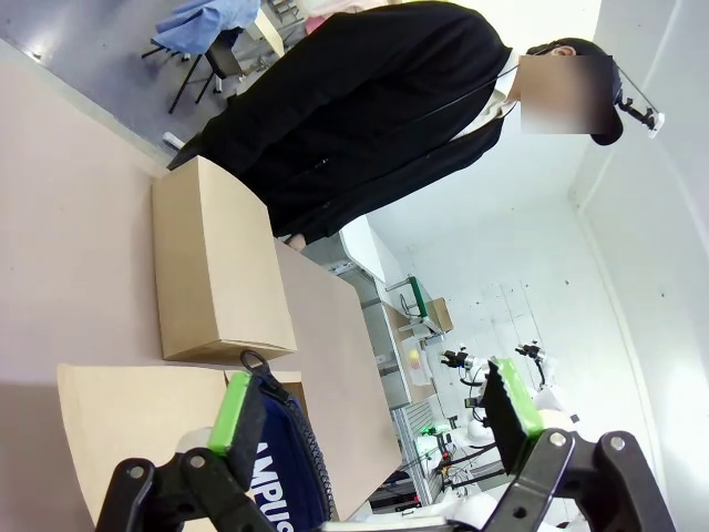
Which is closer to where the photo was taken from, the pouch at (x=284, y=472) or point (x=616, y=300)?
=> the pouch at (x=284, y=472)
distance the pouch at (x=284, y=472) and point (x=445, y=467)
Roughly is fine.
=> around 2.2 metres
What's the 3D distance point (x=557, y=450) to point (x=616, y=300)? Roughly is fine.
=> around 3.8 metres
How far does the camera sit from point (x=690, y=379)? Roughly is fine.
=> around 2.1 metres
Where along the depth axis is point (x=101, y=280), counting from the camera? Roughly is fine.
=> around 0.4 metres
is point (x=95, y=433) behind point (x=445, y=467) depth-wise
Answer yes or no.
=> no
